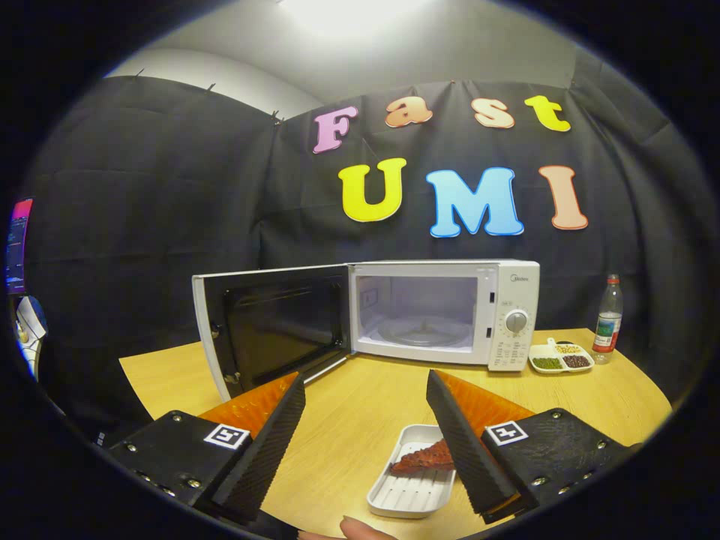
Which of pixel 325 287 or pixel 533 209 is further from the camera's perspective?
pixel 533 209

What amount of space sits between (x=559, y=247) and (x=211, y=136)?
159.2 cm

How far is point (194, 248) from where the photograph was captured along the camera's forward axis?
0.882 m

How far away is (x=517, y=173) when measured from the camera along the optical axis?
714 millimetres

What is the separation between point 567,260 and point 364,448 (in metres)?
0.865

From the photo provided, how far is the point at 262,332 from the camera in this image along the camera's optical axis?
1.059ft

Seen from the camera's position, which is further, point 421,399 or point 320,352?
point 320,352

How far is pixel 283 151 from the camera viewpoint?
46.91 inches

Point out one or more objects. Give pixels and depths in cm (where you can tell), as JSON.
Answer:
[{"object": "small white ribbed tray", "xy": [411, 480]}, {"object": "wooden table", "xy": [360, 408], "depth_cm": 29.7}, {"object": "plastic bottle", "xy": [607, 315]}, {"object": "white microwave", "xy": [472, 312]}]

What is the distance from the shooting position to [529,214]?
0.693 meters

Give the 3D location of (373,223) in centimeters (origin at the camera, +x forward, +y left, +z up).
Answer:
(95.1, -5.4, 20.9)

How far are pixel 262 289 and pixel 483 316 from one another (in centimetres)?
35.1

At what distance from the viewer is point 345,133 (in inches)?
41.72

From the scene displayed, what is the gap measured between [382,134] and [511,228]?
0.733 meters

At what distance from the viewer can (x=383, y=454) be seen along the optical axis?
0.630ft

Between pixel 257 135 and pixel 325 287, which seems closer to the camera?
pixel 325 287

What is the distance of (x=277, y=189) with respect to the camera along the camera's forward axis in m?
1.161

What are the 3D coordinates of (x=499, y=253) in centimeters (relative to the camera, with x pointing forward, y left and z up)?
(73.9, -47.0, 6.7)
